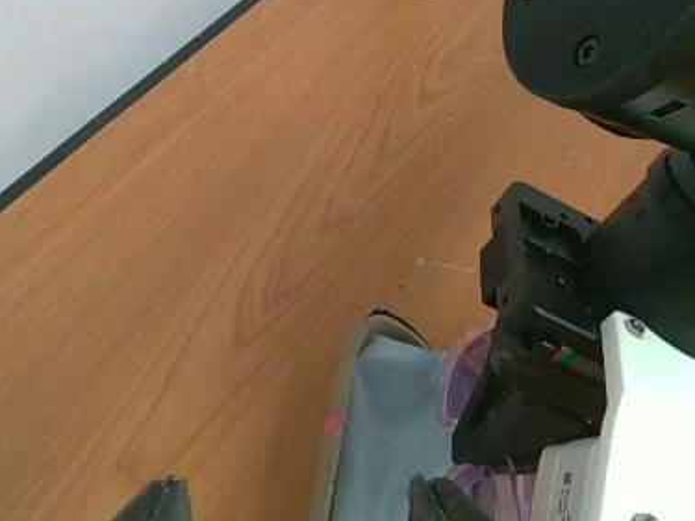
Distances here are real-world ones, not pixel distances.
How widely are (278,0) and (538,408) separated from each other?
510 millimetres

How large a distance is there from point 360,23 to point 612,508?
1.674 feet

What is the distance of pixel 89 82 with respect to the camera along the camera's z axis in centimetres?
53.8

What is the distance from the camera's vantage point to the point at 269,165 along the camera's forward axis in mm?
488

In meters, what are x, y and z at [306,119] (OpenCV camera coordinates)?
(-0.030, -0.101, 0.521)

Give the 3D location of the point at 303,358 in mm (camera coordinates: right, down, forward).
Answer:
(-24, 52, 383)

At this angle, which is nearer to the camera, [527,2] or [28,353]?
[527,2]

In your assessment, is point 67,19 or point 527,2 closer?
point 527,2

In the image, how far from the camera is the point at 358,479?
0.967 ft

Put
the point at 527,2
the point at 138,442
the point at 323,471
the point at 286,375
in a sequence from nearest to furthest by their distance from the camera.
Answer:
1. the point at 527,2
2. the point at 323,471
3. the point at 138,442
4. the point at 286,375

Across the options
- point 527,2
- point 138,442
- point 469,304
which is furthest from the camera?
point 469,304

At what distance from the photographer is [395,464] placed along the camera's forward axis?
1.010 ft

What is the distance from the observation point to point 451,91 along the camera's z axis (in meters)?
0.541

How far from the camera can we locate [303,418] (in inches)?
14.16

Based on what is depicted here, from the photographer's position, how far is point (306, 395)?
1.207 ft

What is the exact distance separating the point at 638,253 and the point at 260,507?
0.204 meters

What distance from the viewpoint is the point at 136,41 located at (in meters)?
0.568

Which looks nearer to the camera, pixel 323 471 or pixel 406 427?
pixel 323 471

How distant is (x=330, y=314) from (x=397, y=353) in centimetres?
7.0

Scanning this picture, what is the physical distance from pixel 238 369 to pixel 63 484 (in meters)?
0.102

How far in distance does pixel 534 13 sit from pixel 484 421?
6.45 inches

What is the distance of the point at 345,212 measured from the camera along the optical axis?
1.503ft

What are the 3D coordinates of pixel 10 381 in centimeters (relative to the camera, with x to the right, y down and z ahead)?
(-18.0, 6.4, 37.2)
